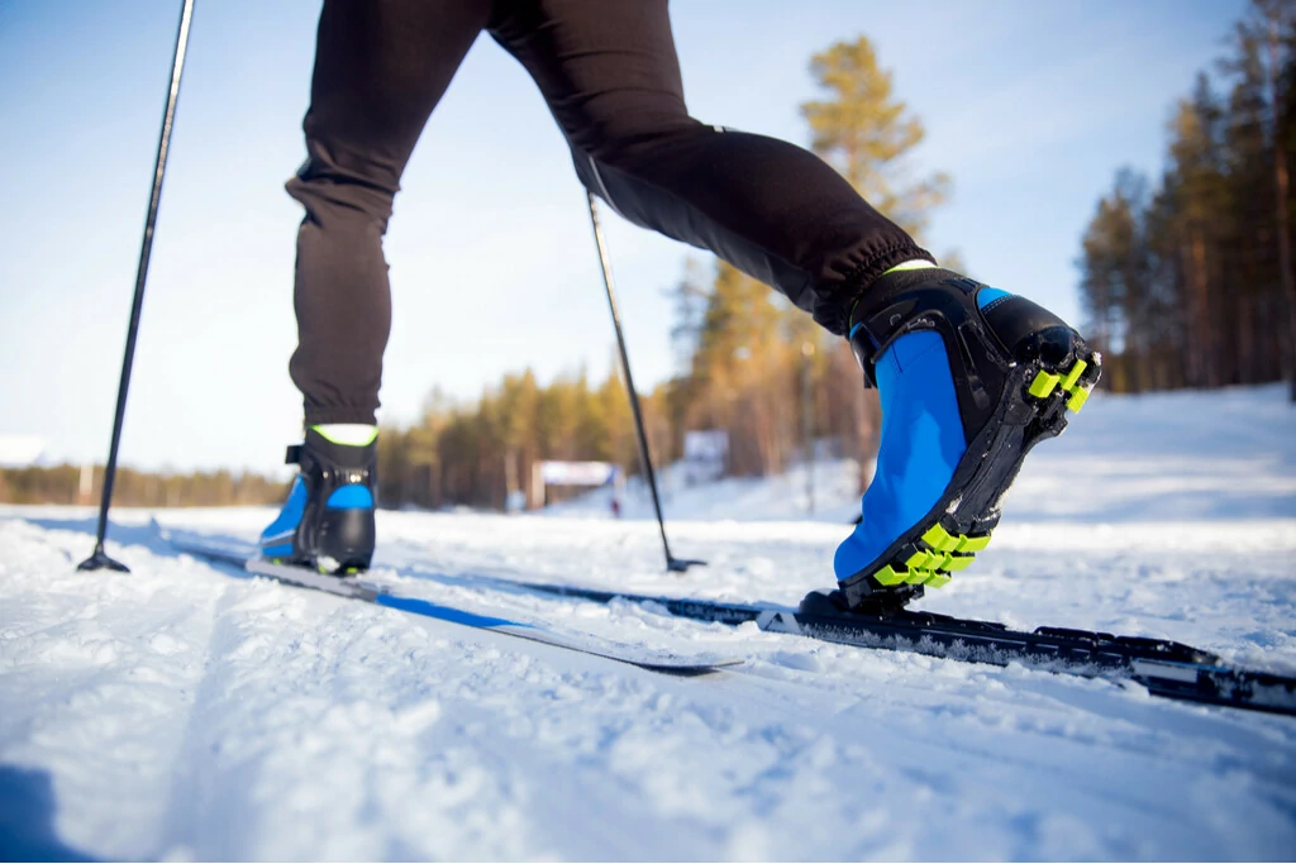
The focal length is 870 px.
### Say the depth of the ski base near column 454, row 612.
81.4 cm

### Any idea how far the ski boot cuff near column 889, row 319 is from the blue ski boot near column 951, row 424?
10.4 cm

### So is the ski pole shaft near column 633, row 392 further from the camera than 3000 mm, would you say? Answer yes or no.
no

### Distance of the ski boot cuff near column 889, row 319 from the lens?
71.2 cm

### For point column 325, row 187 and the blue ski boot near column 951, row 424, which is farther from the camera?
point column 325, row 187

